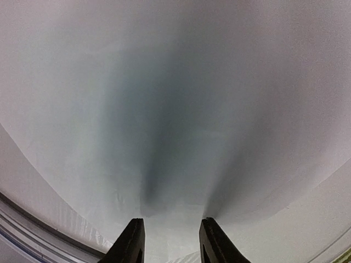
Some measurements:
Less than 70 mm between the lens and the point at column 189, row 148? No.
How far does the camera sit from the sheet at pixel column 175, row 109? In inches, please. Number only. 3.4
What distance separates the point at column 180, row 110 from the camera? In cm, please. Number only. 8.6
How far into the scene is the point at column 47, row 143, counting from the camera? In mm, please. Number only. 100
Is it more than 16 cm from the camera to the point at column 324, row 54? No.
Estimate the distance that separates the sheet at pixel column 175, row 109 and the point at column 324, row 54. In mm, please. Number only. 82
